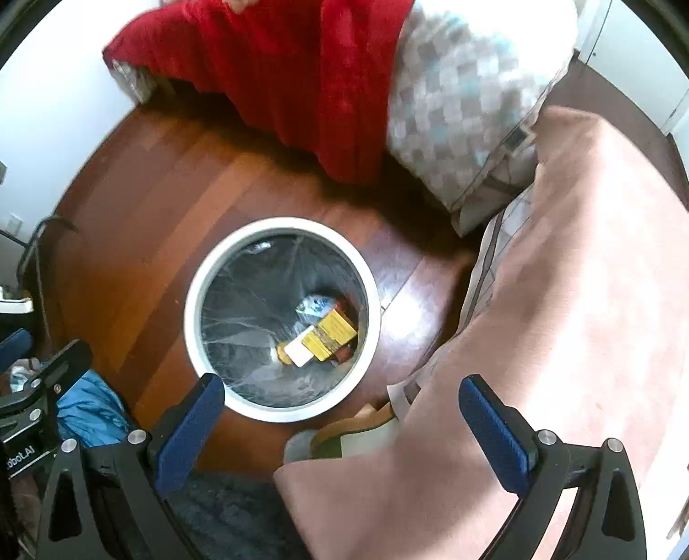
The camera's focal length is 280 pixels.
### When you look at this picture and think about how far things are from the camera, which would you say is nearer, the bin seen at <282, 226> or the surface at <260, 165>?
The bin seen at <282, 226>

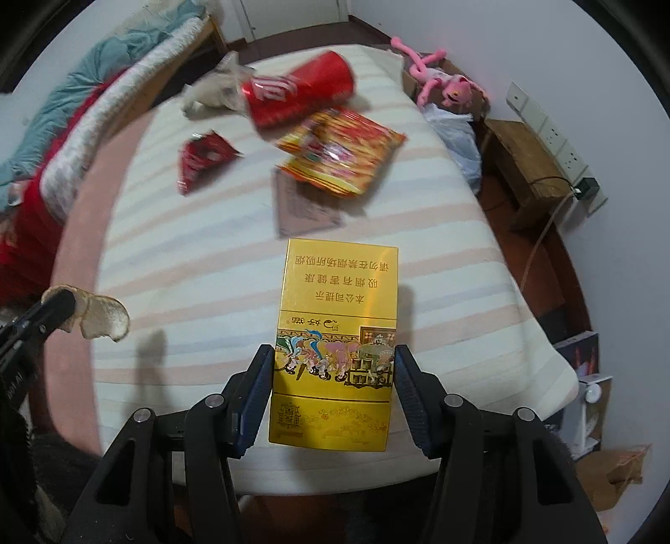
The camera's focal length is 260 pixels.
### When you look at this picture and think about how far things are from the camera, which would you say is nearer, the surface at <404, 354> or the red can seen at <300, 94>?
The surface at <404, 354>

